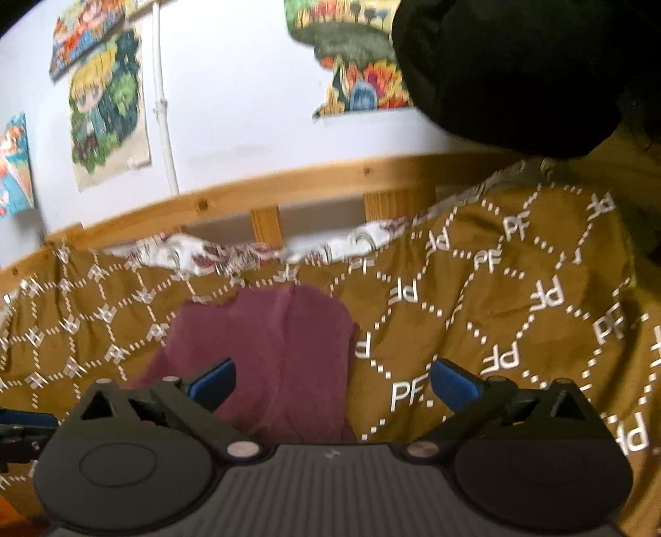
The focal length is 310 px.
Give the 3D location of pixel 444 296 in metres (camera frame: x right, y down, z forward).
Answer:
(0.107, 0.008, 0.287)

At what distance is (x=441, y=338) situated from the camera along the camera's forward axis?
0.26 m

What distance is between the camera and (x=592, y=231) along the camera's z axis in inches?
8.24

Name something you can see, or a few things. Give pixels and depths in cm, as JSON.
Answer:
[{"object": "blanket", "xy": [495, 289], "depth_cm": 25.7}]

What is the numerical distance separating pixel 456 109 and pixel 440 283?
0.569 ft

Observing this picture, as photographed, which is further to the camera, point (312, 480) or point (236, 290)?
point (236, 290)

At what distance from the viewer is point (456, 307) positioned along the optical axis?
256mm

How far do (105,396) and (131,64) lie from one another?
73.0 cm

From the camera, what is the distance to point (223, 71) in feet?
1.46

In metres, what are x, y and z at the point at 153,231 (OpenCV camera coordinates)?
(-0.350, -0.109, 0.509)

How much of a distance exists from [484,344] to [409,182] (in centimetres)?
31.3

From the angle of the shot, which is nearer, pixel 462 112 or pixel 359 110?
pixel 462 112

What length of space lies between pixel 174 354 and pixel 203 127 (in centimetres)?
43.4

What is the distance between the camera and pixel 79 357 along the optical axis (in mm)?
302

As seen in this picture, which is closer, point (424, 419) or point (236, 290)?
point (424, 419)

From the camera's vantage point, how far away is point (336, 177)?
463 millimetres

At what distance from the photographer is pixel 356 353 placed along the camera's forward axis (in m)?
0.28

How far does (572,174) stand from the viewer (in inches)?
11.33
